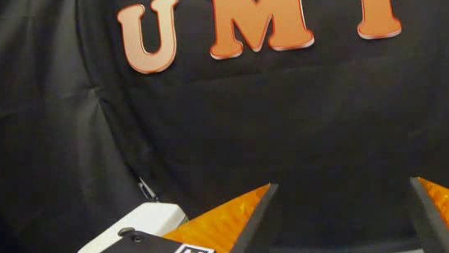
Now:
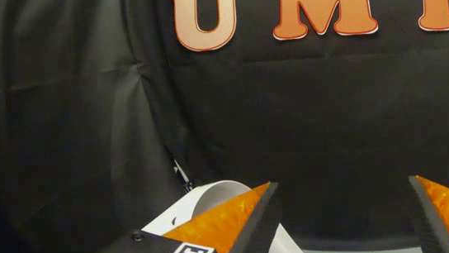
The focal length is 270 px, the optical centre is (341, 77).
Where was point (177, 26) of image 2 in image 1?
[126, 50]
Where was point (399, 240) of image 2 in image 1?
[365, 248]
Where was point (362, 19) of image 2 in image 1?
[297, 32]
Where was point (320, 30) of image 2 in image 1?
[255, 46]
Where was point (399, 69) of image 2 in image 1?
[340, 81]
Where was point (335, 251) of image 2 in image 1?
out of view
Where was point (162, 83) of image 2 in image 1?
[120, 105]
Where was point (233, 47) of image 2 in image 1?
[176, 68]
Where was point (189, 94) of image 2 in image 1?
[144, 115]
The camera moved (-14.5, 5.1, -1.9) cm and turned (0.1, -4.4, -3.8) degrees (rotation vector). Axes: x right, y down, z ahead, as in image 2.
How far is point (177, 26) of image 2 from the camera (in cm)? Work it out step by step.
Same point in image 1: (126, 50)
Lens distortion: too large to triangulate
Depth by eye ≈ 96.0 cm
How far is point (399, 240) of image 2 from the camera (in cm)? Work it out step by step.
Same point in image 1: (365, 248)
Lens distortion: too large to triangulate
Depth by eye ≈ 106.9 cm
